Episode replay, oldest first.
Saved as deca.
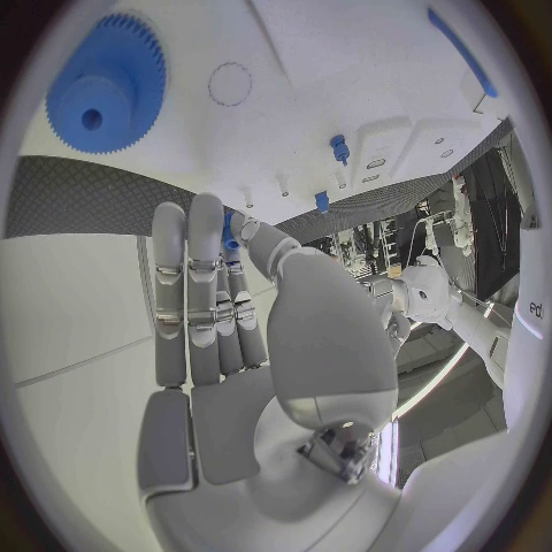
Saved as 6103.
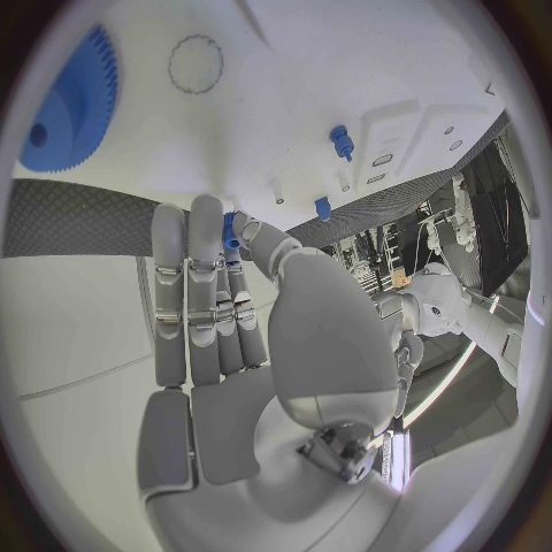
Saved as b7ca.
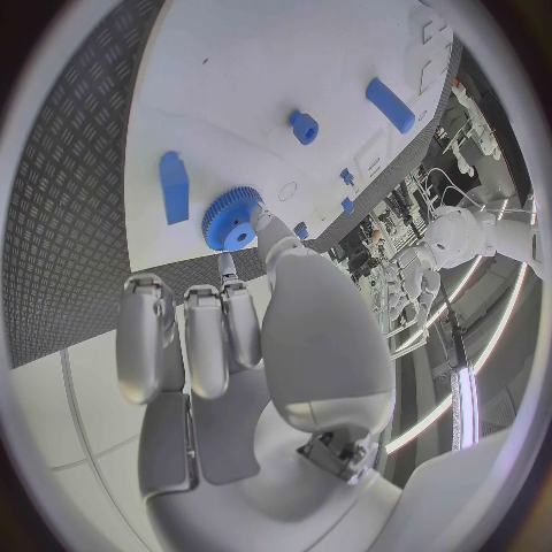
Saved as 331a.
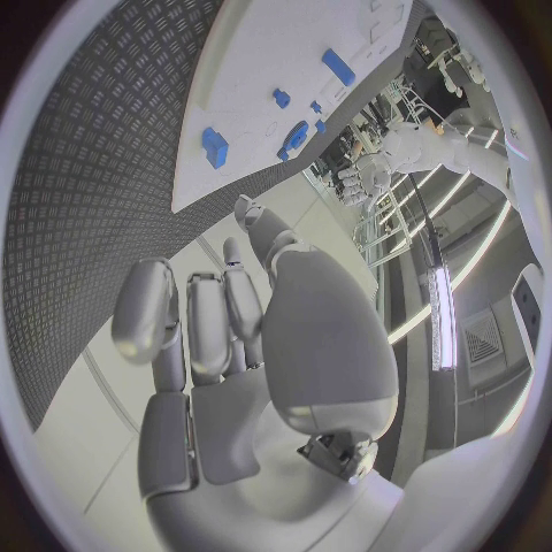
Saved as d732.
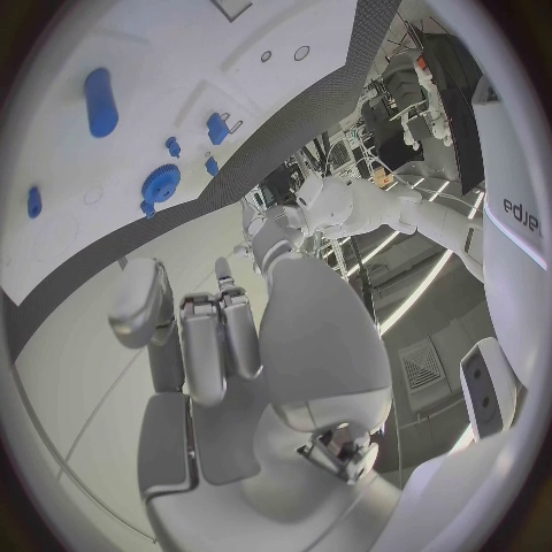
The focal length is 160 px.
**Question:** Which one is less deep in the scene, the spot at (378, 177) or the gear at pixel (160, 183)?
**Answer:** the gear at pixel (160, 183)

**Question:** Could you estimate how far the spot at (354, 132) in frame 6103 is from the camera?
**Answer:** around 9.5 cm

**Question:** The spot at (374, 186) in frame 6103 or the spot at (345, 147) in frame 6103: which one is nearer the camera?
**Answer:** the spot at (345, 147) in frame 6103

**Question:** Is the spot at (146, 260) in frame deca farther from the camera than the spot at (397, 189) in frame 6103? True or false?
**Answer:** true

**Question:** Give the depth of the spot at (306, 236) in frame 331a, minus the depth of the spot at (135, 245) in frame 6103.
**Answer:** 121.1 cm

